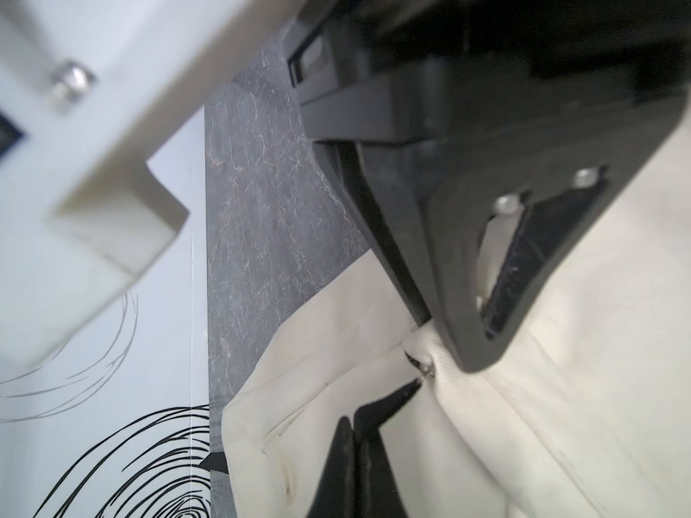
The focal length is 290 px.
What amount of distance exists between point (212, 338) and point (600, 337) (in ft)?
1.471

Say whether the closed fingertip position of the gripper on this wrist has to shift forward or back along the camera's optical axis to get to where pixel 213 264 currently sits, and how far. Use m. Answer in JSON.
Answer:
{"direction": "forward", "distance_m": 0.363}

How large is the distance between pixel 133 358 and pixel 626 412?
513 mm

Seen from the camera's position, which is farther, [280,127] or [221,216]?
[221,216]

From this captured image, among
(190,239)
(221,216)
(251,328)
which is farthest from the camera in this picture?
(190,239)

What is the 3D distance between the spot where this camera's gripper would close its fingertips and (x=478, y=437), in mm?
39

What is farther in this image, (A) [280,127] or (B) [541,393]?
(A) [280,127]

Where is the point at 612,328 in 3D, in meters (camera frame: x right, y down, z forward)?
(0.089, 0.022, 0.092)

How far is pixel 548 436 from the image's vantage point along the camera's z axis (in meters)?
0.089

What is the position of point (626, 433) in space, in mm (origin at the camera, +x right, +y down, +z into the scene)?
(91, 53, 89)

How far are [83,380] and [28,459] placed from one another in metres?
0.081

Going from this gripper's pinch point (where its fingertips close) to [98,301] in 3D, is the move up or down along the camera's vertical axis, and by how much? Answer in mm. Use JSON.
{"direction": "up", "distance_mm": 45}

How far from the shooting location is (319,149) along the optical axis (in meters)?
0.089

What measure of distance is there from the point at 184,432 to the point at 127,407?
8.4 cm

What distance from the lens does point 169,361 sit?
1.461 feet

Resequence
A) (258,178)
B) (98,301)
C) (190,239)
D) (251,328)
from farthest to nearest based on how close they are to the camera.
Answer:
(190,239), (258,178), (251,328), (98,301)

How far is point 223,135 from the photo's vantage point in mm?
479

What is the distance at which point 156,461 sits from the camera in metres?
0.406

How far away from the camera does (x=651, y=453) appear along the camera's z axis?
86mm

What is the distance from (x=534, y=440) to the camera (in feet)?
0.292

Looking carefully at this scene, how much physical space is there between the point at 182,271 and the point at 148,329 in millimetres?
94

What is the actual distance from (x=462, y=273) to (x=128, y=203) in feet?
0.208

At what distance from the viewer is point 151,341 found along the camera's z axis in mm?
435

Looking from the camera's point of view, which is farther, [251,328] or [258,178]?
[258,178]

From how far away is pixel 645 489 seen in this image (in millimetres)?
85

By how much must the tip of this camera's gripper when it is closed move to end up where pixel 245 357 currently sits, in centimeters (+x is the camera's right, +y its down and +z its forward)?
(-13.1, 6.6, 28.0)

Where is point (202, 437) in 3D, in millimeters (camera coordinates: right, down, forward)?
(-215, 254, 446)
